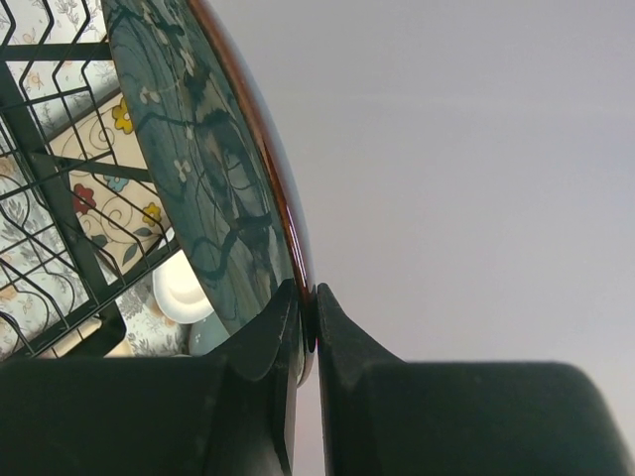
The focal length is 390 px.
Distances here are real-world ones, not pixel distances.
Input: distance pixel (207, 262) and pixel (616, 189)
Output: 438mm
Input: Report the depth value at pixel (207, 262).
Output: 219mm
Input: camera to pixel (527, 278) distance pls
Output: 548mm
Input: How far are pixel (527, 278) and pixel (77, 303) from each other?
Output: 618mm
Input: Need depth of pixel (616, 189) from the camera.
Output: 413mm
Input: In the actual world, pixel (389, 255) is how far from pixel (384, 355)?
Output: 581mm
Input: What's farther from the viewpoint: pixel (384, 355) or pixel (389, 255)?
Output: Pixel (389, 255)
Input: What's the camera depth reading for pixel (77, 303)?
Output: 512mm
